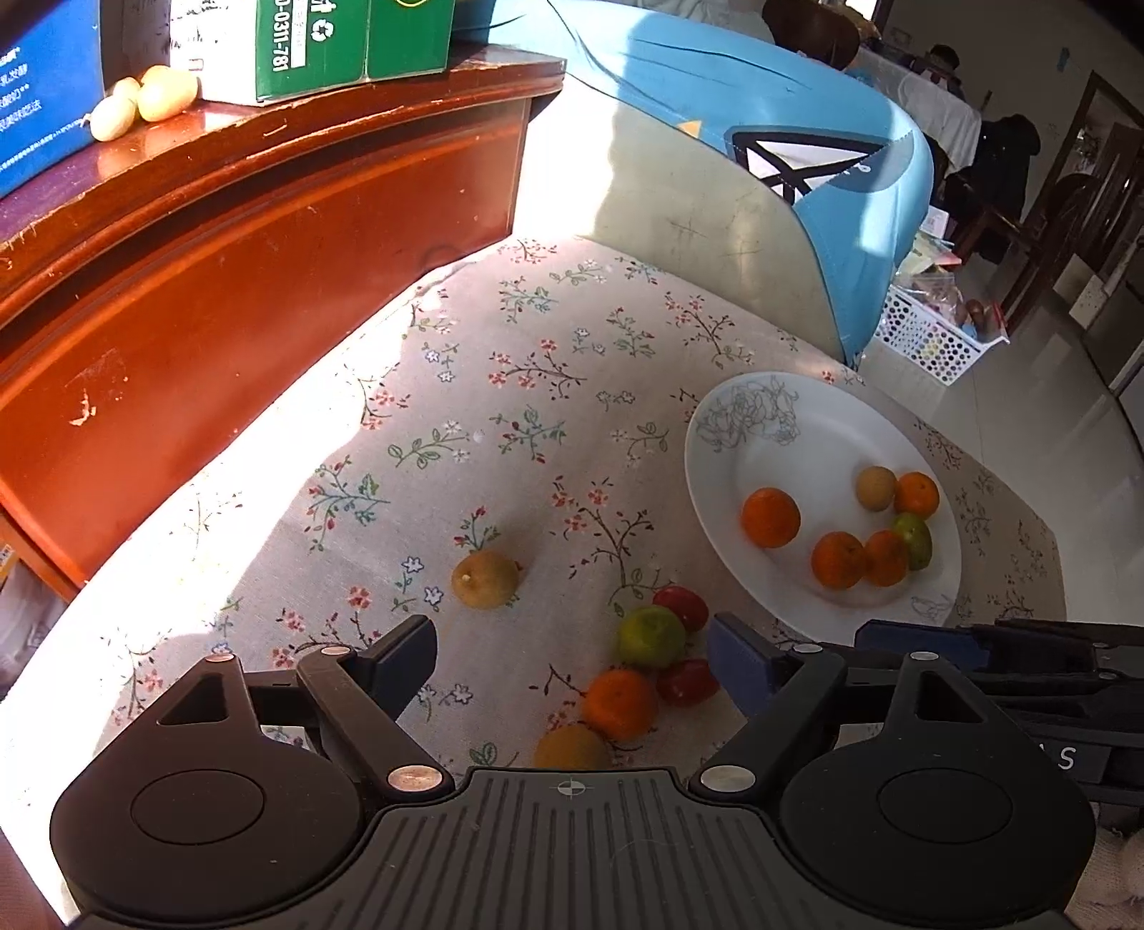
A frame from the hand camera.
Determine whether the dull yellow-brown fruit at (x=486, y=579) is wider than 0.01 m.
yes

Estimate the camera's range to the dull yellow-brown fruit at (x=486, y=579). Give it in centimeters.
21.8

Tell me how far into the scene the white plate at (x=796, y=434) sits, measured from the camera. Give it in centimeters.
32.9

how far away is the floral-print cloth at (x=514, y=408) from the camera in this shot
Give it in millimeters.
307

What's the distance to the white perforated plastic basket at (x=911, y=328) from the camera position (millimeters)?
1040

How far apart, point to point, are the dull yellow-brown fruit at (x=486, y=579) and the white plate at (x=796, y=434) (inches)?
8.9

